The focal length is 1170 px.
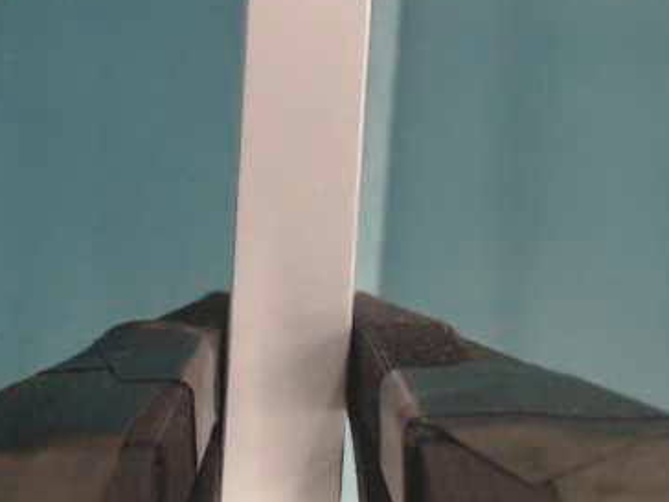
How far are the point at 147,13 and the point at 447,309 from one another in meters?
0.19

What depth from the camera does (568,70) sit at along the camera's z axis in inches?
20.46

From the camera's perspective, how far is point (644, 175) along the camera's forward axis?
20.44 inches

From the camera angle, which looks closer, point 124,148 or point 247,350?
point 247,350

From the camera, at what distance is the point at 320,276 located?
0.445ft

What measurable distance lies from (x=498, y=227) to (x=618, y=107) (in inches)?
2.91

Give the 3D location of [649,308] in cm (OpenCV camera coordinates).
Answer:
(13.9, 2.5, 52.0)

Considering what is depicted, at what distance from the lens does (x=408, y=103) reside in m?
0.52

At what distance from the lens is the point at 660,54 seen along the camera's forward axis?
0.52 m

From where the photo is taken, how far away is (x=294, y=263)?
0.14 meters

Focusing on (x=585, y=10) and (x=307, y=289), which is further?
(x=585, y=10)

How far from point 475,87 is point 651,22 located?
0.08 m

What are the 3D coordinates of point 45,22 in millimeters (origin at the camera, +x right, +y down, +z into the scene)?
(-131, -103, 524)

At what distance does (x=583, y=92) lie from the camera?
20.47 inches

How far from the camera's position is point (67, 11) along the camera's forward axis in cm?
52.5

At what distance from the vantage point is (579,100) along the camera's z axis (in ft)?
1.71

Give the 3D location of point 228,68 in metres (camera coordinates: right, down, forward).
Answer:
(-0.048, -0.082, 0.527)

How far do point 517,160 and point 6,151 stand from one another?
0.755 ft

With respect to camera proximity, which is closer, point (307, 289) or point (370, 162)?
point (307, 289)

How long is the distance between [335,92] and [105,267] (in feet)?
1.34

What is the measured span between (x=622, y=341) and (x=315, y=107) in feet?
1.36
